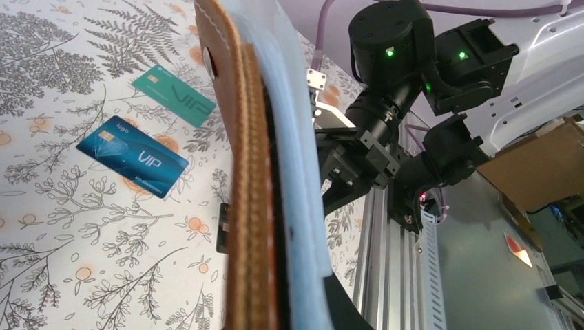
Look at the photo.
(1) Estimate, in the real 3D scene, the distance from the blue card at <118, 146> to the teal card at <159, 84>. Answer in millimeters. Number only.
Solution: 103
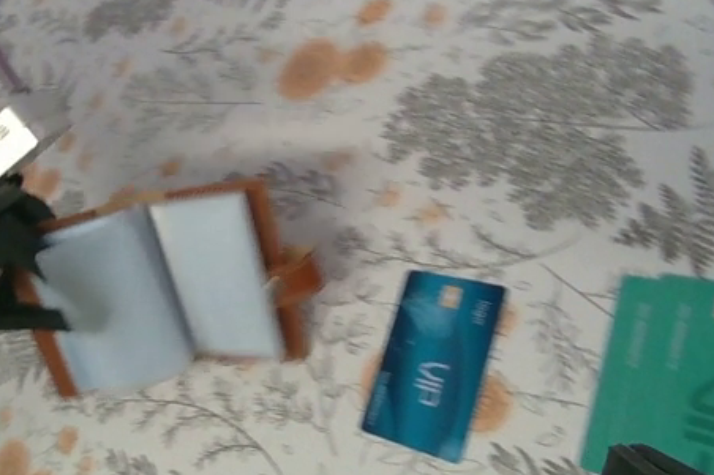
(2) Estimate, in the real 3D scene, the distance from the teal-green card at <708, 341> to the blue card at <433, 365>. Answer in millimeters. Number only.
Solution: 115
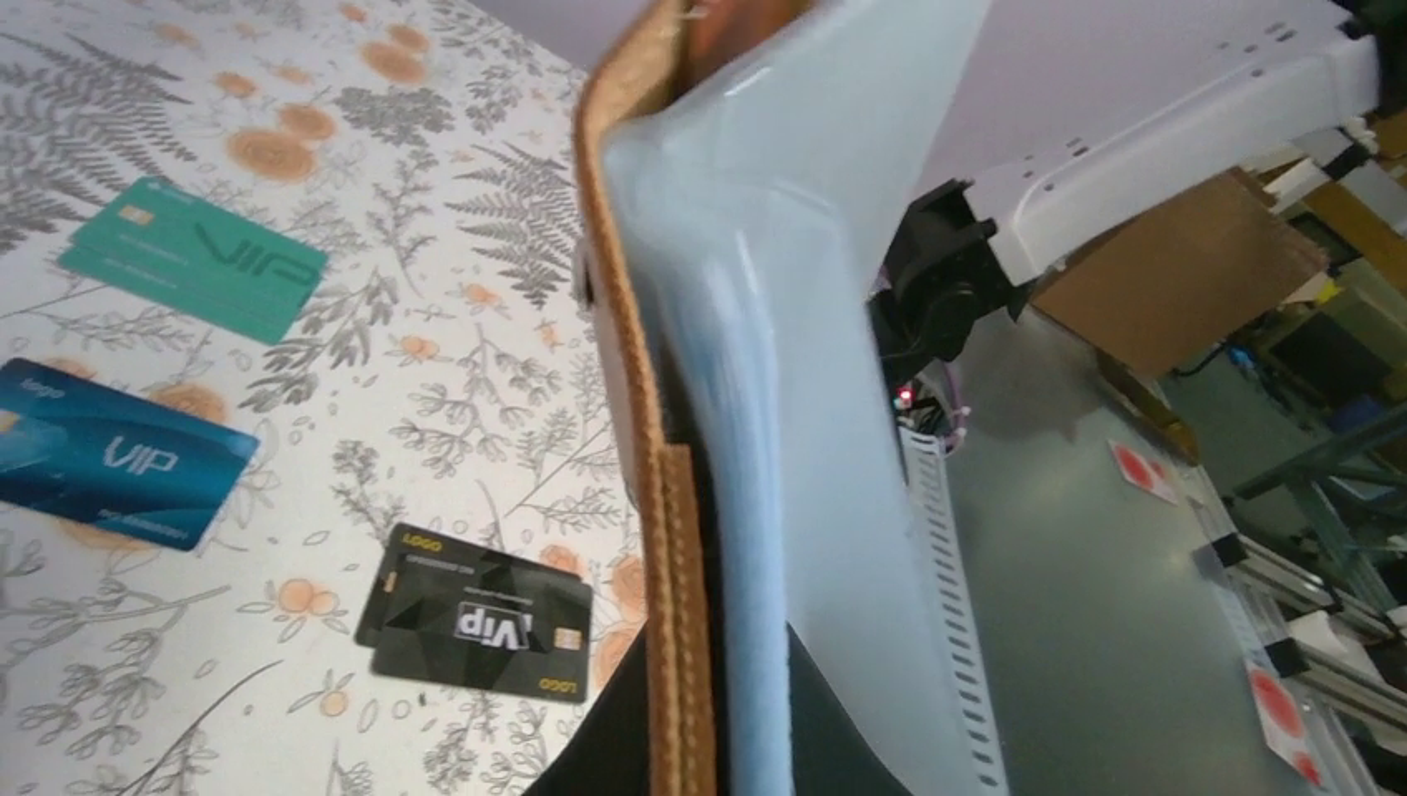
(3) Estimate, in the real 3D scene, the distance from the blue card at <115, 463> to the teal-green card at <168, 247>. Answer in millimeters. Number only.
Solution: 112
